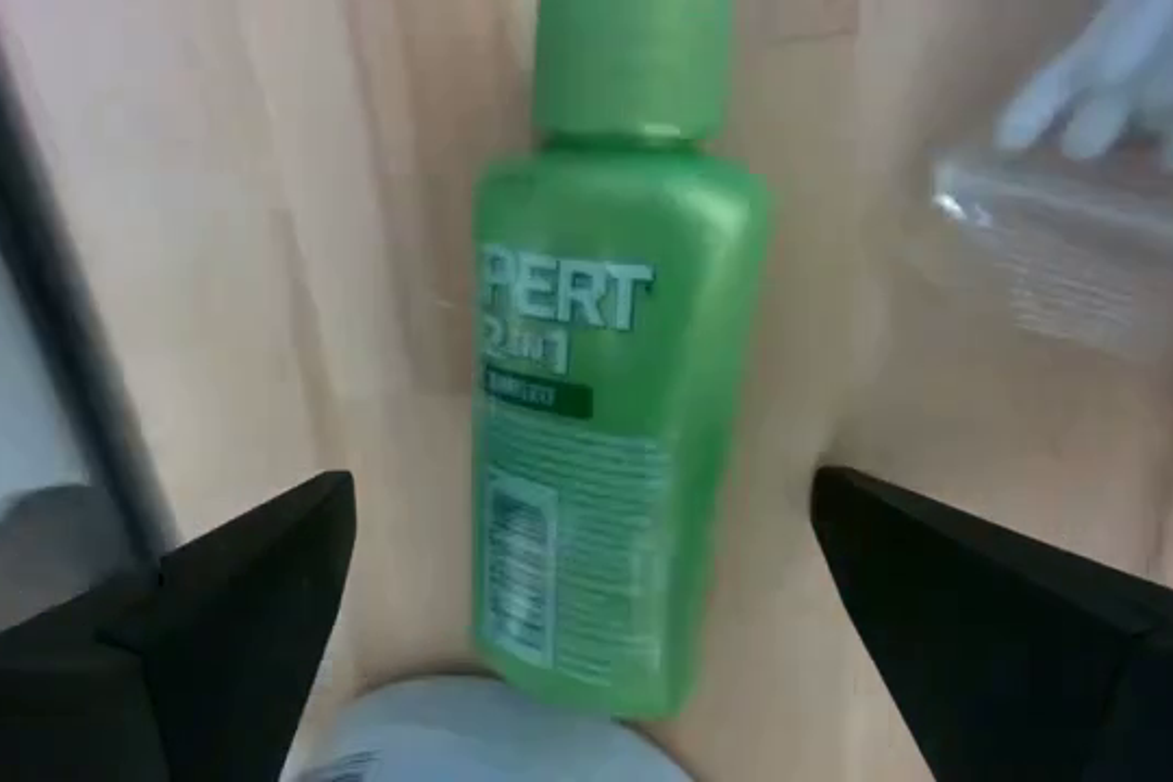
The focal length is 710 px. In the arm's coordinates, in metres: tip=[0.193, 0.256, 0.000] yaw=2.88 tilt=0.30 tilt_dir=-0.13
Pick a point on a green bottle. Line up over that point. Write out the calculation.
Green bottle: pixel (594, 413)
Where the gripper would land: (618, 478)
Offset right in the image ~ 0.001 m
Offset up in the image ~ 0.023 m
Image right, in the arm's axes = (cos(yaw), sin(yaw)) = (cos(2.88), sin(2.88)) = (-0.966, 0.259)
Image up, in the arm's axes = (-sin(yaw), cos(yaw)) = (-0.259, -0.966)
Move = offset right * image right + offset up * image up = 0.001 * (-0.966, 0.259) + 0.023 * (-0.259, -0.966) = (-0.007, -0.022) m
Target = tip + move = (0.193, 0.256) + (-0.007, -0.022) = (0.186, 0.234) m
Length of the move = sqrt((-0.007)**2 + (-0.022)**2) = 0.023 m
Lined up before moving (within 0.02 m)? 0.023 >= 0.02, so no
